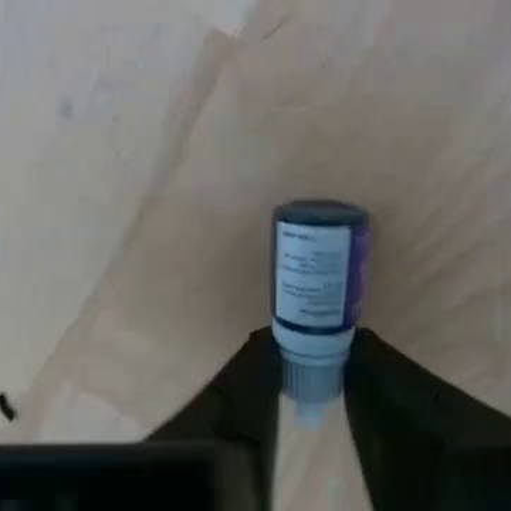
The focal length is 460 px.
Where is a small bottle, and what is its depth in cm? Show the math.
Position in the image: (318, 226)
Endpoints: (272, 311), (359, 312)
Size in pixels = √((359 - 272)² + (312 - 311)²) = 87 px
True size ≈ 1.7 cm
Distance = focal length · true size / size in pixels = 460 · 1.7 / 87 = 9.0 cm
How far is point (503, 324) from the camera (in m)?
0.105
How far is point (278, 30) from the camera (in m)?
0.094
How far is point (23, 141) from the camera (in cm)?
10.5
